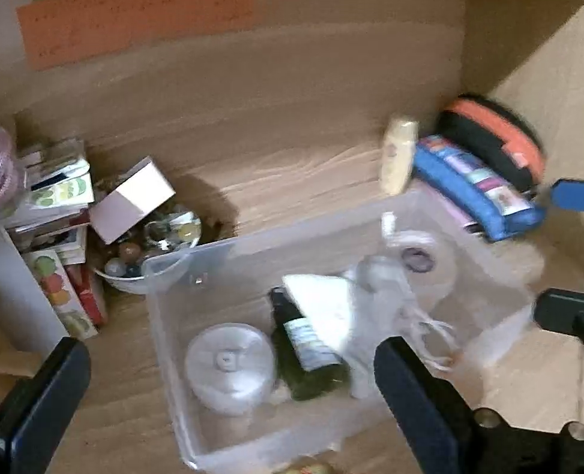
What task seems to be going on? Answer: Sorting or picking up small items
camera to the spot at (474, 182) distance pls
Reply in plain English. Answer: Approximately 38.4 centimetres.
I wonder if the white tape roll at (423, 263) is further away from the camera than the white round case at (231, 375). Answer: Yep.
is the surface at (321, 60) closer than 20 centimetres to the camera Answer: Nope.
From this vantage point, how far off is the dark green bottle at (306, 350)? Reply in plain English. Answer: About 24.2 centimetres.
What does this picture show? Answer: A clear plastic bin holding a dark bottle and several white items sits on a wooden surface, with assorted small things around it and black gripper parts at the edges of the view.
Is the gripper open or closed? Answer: Open
